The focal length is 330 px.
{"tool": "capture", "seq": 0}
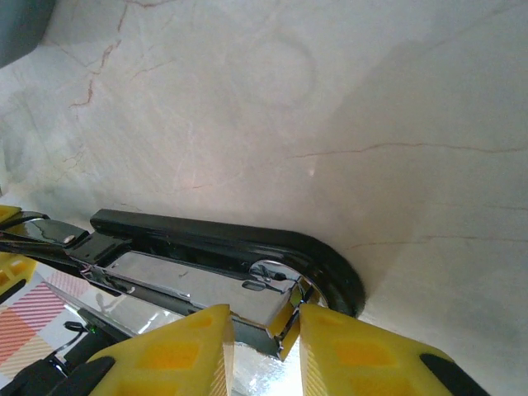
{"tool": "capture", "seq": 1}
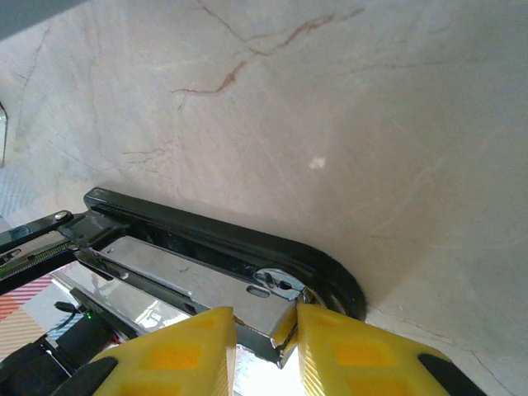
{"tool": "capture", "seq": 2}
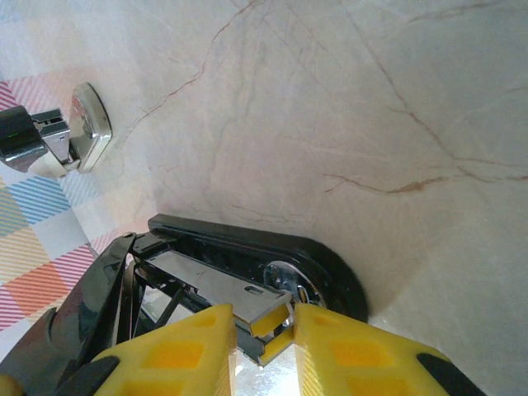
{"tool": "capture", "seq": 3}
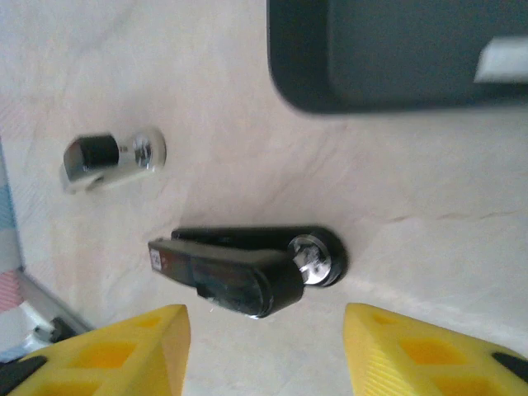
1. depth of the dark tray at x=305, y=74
I'd estimate 154 mm.
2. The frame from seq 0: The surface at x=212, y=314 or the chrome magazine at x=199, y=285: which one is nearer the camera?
It looks like the surface at x=212, y=314 is nearer.
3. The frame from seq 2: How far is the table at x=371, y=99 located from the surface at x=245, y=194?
Estimated: 62 mm.
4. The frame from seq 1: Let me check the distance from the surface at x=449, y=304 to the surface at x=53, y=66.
I'd say 153 mm.
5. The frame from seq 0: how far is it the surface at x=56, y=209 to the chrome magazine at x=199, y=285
193 mm or so.
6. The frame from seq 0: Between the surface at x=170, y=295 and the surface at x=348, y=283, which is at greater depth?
the surface at x=170, y=295
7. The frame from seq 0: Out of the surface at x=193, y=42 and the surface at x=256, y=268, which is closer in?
The surface at x=193, y=42 is nearer the lens.
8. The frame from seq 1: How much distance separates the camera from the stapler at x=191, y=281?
113 mm, roughly.
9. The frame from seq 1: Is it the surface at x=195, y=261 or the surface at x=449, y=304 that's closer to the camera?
The surface at x=449, y=304 is the nearer one.
